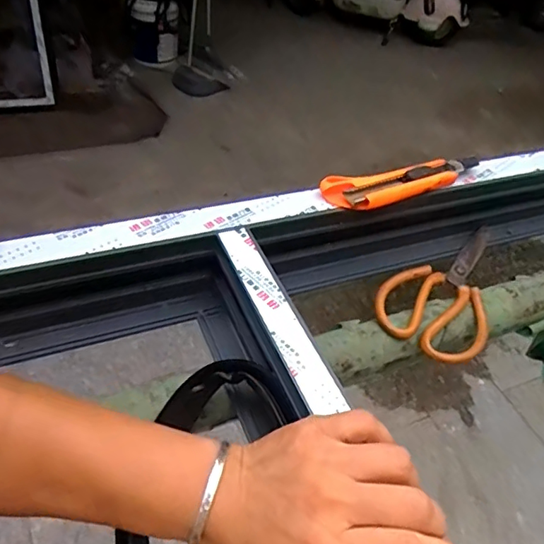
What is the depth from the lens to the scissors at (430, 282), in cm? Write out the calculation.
Edges: (477, 230), (476, 356)
Real span across the line of sight ~ 12.4 cm
Span in pixels = sqrt((477 - 476)**2 + (356 - 230)**2) = 126 px
Focal length ~ 540 px
Depth = focal length * real span / span in pixels = 540 * 12.4 / 126 = 53.1 cm
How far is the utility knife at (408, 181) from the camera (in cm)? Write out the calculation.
Edges: (319, 188), (478, 164)
Real span across the line of sight ~ 15.2 cm
Span in pixels = sqrt((478 - 319)**2 + (188 - 164)**2) = 161 px
Depth = focal length * real span / span in pixels = 540 * 15.2 / 161 = 51.0 cm
